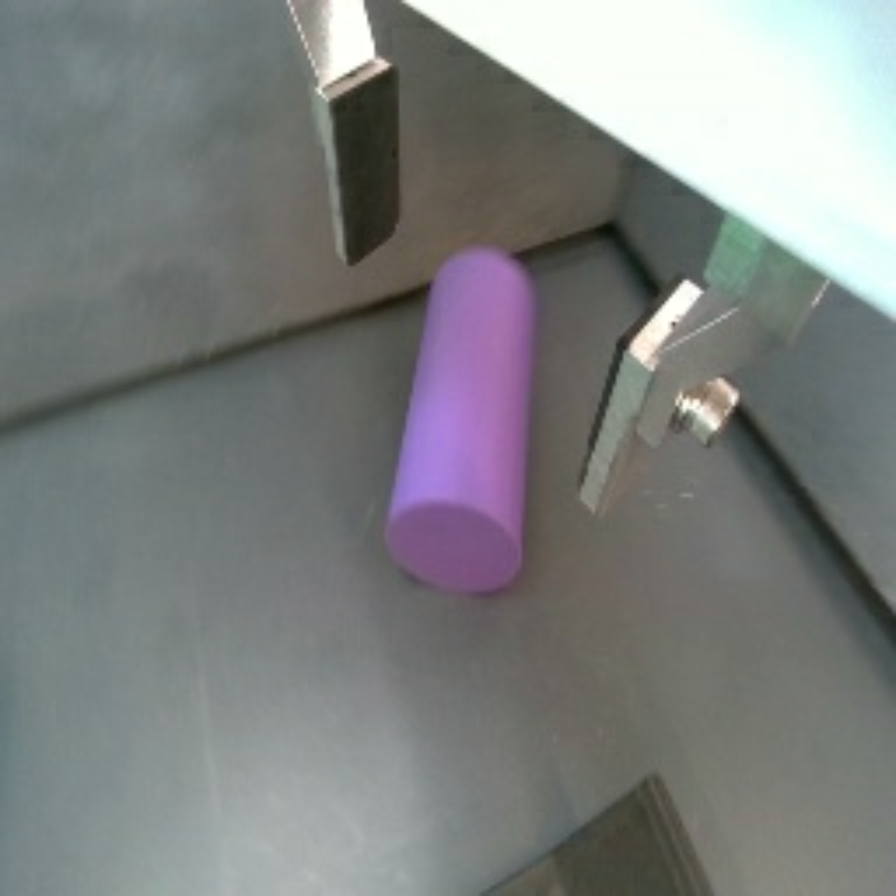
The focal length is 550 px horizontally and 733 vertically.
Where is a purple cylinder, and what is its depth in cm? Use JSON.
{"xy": [460, 498], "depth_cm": 18.2}
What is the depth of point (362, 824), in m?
0.181
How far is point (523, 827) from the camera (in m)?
0.181
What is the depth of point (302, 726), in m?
0.196
